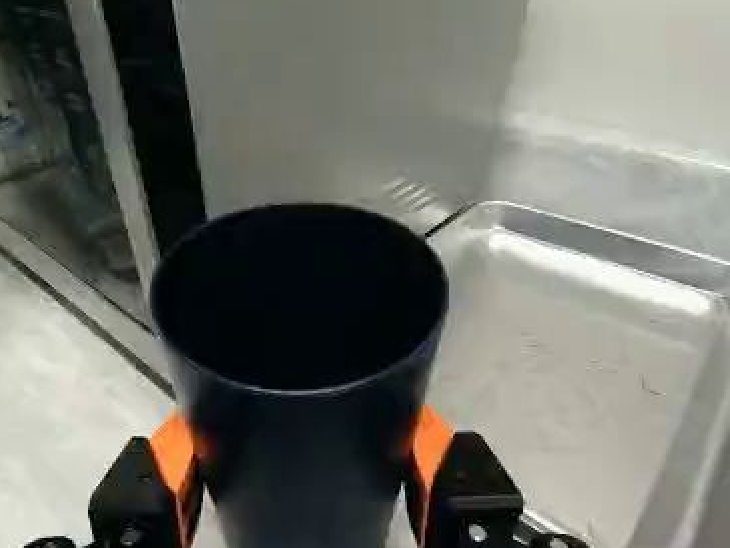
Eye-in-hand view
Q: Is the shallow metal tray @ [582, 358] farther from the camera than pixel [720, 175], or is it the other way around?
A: Pixel [720, 175]
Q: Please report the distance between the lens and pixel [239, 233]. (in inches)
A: 5.7 inches
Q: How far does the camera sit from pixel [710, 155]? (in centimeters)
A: 44.4 centimeters
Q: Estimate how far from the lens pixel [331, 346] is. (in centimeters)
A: 16.6 centimeters
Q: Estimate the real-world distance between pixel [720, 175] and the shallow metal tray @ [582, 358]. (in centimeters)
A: 20.6 centimeters
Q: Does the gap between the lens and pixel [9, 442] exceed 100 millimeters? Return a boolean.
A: True
